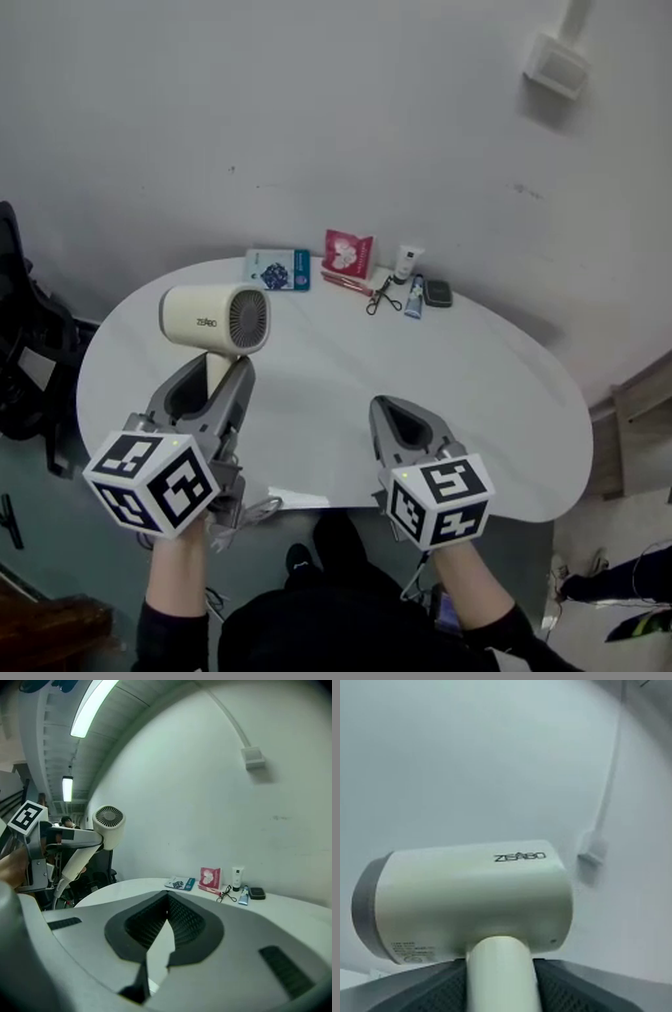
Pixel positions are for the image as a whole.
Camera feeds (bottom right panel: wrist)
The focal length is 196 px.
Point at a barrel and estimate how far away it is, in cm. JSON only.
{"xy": [470, 903], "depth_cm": 9.1}
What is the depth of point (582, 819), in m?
0.622
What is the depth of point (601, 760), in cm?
66.1
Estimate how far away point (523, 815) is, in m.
0.561
